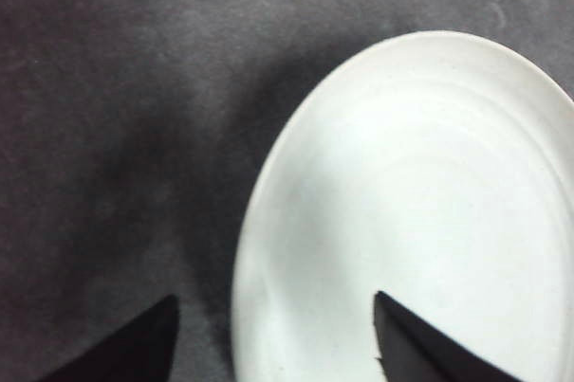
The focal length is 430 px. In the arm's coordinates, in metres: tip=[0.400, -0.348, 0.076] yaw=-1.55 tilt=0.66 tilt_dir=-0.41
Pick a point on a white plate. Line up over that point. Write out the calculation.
White plate: pixel (416, 180)
Going straight down, the gripper lands at: (256, 306)
Gap right in the picture ≈ 0.078 m
Gap up in the picture ≈ 0.055 m
Picture right, in the arm's axes = (cos(yaw), sin(yaw)) = (cos(-1.55), sin(-1.55)) = (0.021, -1.000)
Picture up, in the arm's axes = (-sin(yaw), cos(yaw)) = (1.000, 0.021)
Move = gap right × picture right + gap up × picture up = 0.078 × (0.021, -1.000) + 0.055 × (1.000, 0.021) = (0.057, -0.077) m
Target = tip + move = (0.400, -0.348) + (0.057, -0.077) = (0.457, -0.425) m
Distance to move = √(0.057² + (-0.077)²) = 0.096 m
Lined up to begin with (within 0.02 m)? 0.096 ≥ 0.02, so no
